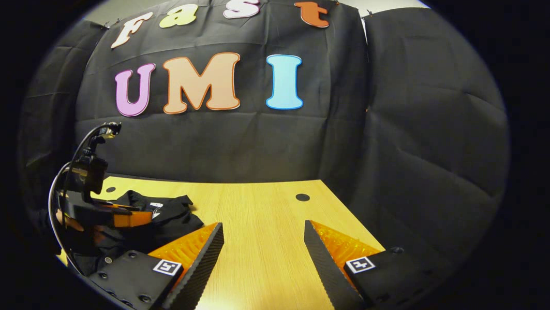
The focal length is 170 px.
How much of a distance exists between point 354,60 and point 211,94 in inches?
28.13

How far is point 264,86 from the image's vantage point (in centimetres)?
69.2

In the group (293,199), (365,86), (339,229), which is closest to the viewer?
(339,229)

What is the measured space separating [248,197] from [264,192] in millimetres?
75

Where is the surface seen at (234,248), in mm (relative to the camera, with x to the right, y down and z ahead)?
(-89, 243, 330)

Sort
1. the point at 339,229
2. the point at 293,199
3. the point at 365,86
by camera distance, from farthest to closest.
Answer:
the point at 365,86 > the point at 293,199 > the point at 339,229

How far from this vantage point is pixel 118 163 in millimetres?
645

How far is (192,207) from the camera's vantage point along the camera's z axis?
485 millimetres

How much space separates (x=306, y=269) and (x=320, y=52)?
92.6cm

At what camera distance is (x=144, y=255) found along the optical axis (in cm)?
5.8

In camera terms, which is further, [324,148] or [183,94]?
[324,148]

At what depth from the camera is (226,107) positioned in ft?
2.282

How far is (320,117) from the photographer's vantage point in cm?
74.9

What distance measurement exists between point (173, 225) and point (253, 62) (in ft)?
2.525

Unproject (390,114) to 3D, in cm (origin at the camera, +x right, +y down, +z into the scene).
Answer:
(52.4, -21.6, 62.3)

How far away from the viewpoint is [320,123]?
75.9 centimetres

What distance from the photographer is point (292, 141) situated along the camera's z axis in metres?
0.771

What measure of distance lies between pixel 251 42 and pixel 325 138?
62.8 centimetres

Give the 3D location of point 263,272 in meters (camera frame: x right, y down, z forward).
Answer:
(-0.017, 0.267, 0.264)

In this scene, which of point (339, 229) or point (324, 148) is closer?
point (339, 229)

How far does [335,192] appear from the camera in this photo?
0.877 metres

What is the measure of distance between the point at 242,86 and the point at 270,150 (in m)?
0.348
